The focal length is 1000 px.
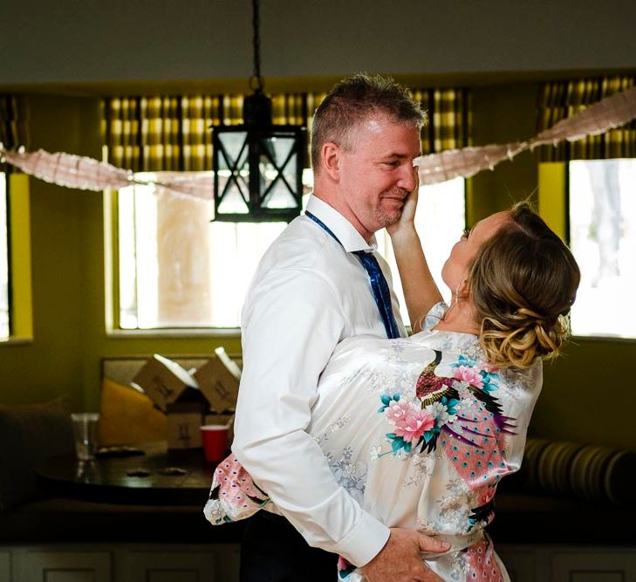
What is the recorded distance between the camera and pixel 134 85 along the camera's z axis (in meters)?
4.86

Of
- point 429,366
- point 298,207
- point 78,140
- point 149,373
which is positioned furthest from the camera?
point 78,140

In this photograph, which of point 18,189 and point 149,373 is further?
point 18,189

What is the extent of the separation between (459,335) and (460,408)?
0.12 m

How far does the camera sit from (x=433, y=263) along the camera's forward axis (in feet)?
18.4

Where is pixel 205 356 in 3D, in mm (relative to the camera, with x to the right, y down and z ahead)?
(-608, 353, 5387)

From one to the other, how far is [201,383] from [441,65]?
191 centimetres

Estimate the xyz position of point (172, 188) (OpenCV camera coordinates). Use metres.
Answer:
(-0.70, -0.50, 4.80)

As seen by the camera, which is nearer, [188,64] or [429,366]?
[429,366]

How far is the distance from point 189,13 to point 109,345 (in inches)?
75.4

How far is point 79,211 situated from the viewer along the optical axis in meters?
5.53

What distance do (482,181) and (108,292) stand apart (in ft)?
7.05

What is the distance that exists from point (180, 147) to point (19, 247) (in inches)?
39.8

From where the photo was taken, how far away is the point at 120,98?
17.8ft

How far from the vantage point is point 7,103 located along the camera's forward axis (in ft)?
16.7

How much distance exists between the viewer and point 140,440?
16.1 ft

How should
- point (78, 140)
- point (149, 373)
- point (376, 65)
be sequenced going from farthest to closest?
point (78, 140)
point (376, 65)
point (149, 373)

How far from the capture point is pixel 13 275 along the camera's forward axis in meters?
5.35

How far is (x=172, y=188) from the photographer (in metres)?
4.80

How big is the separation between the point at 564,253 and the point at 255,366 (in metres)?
0.53

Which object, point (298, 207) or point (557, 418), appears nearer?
point (298, 207)

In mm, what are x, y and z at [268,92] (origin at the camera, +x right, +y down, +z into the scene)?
(-257, -1027, 5152)

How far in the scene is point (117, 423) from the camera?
501cm
